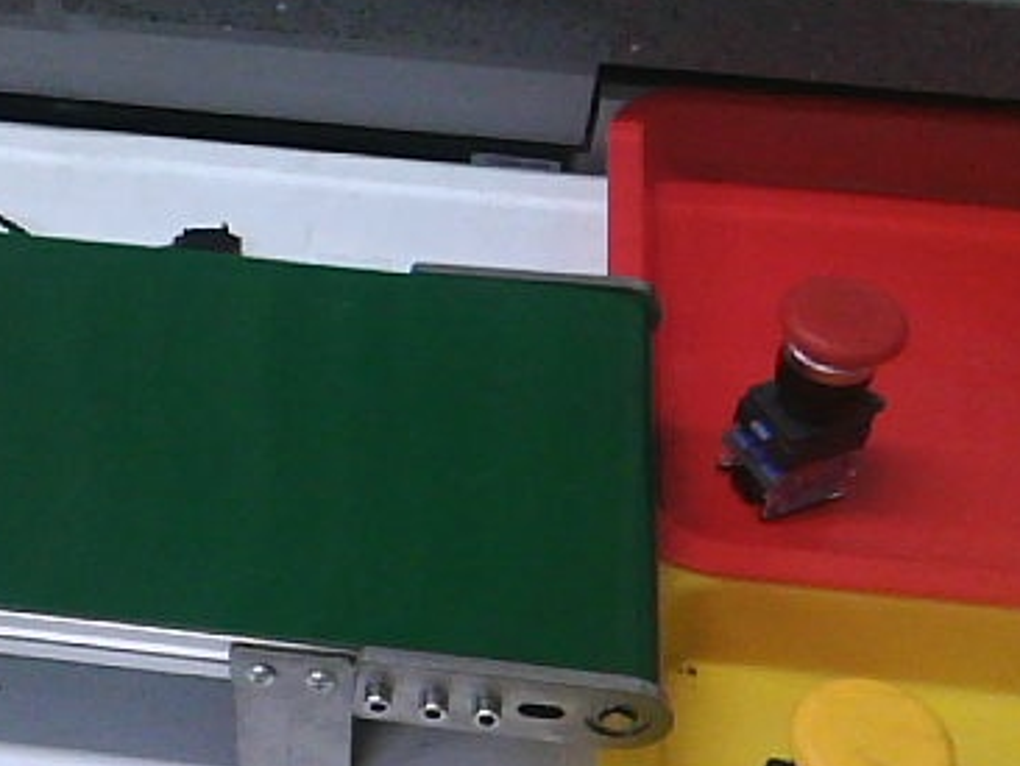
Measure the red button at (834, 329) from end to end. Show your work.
True size ~ 3.5 cm
Opposite edges: (798, 353), (890, 295)
Apparent size = sqrt((890 - 798)**2 + (353 - 295)**2) = 109 px
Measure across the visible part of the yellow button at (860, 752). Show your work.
True size ~ 3.6 cm
Opposite edges: (792, 752), (951, 752)
Apparent size = 951 - 792 = 159 px
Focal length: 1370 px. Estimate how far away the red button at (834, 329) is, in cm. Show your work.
Distance from the camera = focal length * true size / apparent size = 1370 * 3.5 / 109 = 44.0 cm
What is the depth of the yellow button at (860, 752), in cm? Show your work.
Distance from the camera = focal length * true size / apparent size = 1370 * 3.6 / 159 = 31.0 cm
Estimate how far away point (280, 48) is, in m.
0.563
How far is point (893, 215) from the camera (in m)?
0.564
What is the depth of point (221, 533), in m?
0.374
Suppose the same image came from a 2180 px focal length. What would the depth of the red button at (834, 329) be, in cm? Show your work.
Distance from the camera = focal length * true size / apparent size = 2180 * 3.5 / 109 = 70.0 cm
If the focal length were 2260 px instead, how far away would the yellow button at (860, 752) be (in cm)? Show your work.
Distance from the camera = focal length * true size / apparent size = 2260 * 3.6 / 159 = 51.2 cm
